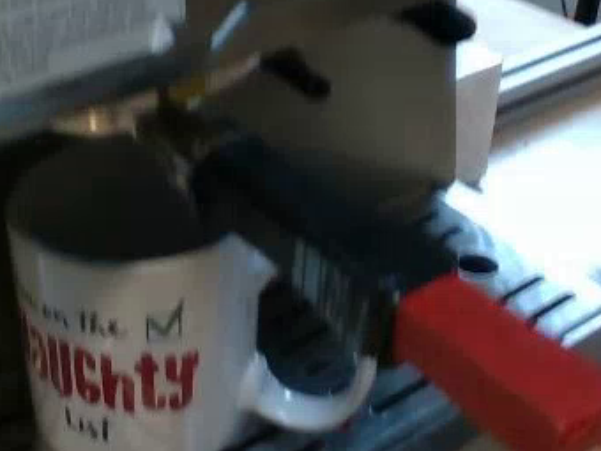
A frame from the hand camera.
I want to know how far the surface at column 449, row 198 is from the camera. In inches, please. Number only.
20.0
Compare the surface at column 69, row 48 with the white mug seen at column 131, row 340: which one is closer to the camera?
surface at column 69, row 48
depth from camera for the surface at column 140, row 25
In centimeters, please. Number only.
22.8
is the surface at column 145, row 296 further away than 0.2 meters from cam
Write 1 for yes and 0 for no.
1
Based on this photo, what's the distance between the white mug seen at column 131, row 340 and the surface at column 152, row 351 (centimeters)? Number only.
0.8
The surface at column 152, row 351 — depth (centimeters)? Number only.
32.1
